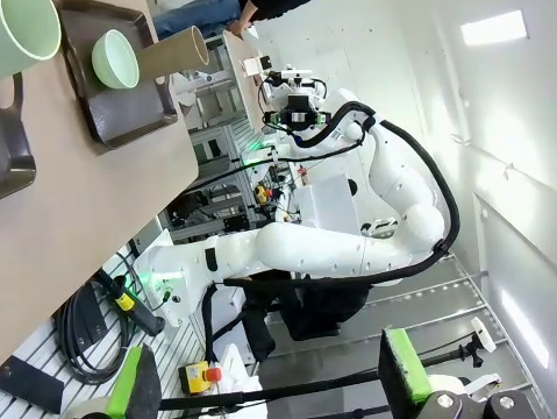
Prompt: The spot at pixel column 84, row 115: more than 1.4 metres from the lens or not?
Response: no

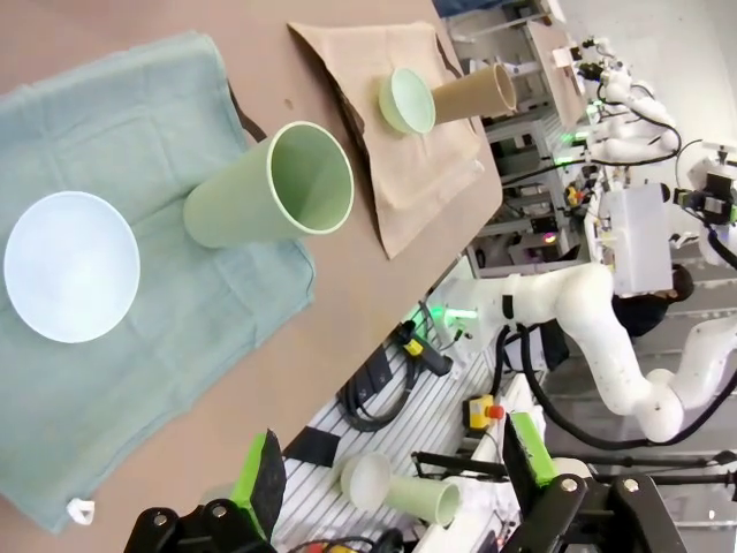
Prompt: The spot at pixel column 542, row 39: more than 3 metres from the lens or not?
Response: no

